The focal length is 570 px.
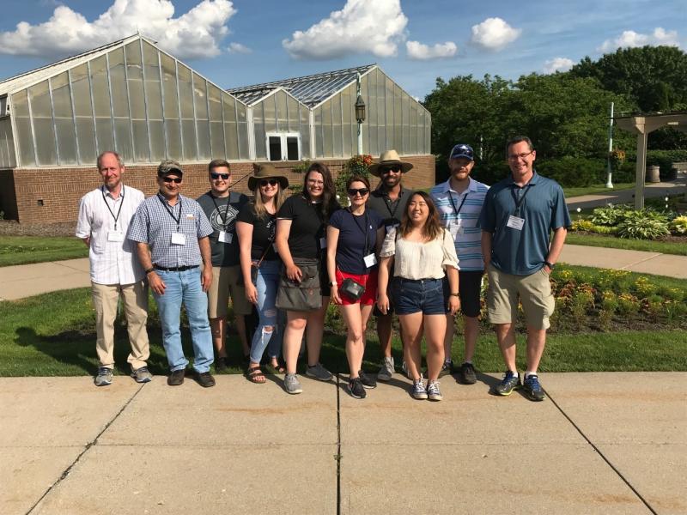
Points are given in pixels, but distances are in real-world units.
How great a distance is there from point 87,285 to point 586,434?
682cm

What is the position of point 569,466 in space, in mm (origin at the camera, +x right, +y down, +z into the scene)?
(1273, 1176, 3203)

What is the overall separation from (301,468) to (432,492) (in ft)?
2.43

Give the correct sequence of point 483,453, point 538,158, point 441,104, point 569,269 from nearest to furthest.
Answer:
point 483,453
point 569,269
point 538,158
point 441,104

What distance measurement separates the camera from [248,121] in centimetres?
2272

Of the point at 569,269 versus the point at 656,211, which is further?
the point at 656,211

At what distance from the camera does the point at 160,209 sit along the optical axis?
4.25 meters

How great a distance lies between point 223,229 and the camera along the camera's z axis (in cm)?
459

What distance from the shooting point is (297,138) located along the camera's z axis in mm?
24891

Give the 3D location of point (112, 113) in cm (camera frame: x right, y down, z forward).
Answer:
(-771, -481, 1903)

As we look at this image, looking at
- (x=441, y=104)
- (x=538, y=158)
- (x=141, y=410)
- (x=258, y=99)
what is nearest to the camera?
(x=141, y=410)

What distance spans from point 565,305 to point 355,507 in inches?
167

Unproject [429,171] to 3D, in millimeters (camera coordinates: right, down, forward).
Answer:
(4653, -4653, 30703)

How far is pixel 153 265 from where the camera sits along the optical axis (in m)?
4.31

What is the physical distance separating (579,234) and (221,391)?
971 cm

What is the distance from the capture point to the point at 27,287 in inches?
313

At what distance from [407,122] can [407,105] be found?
0.84 meters

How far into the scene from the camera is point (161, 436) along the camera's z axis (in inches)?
142

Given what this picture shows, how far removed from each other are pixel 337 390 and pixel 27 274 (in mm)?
6761

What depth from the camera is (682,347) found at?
5.11 metres

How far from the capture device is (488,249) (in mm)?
4188

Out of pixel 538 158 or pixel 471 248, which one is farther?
pixel 538 158

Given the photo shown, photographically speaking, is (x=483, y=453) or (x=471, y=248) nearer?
(x=483, y=453)
